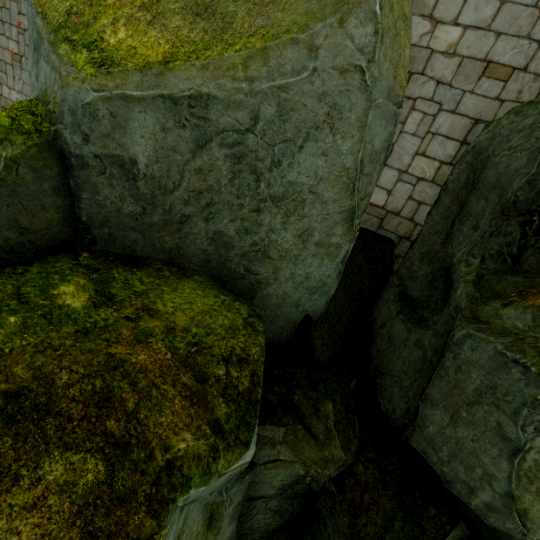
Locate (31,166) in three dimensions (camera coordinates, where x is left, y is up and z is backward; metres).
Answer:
(1.79, 0.78, -2.11)

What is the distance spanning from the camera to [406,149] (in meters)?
4.89

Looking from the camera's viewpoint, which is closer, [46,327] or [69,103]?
[46,327]

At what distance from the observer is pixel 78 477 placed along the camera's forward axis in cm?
142

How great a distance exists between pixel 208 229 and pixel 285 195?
80cm

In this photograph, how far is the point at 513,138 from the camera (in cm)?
286

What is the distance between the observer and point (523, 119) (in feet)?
9.32

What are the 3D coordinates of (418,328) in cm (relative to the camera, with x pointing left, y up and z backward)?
(-187, -74, -352)

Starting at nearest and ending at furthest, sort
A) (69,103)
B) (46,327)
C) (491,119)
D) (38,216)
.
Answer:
(46,327) → (69,103) → (38,216) → (491,119)

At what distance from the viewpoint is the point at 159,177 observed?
7.83 ft

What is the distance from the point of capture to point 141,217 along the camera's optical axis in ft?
8.35

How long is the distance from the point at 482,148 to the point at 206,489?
4273 mm

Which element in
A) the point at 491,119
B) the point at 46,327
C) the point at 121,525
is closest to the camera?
the point at 121,525

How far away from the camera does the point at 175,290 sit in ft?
8.33

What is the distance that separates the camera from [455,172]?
3.46m

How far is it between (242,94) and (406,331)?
3.32 metres

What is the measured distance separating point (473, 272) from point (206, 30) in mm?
3486

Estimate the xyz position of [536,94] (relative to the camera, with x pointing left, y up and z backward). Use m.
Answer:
(-3.88, 2.56, -4.01)

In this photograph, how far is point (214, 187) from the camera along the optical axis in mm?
2484

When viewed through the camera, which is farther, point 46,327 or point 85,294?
point 85,294

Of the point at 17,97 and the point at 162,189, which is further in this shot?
the point at 17,97

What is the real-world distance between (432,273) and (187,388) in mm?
3277

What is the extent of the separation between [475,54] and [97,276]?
593 cm
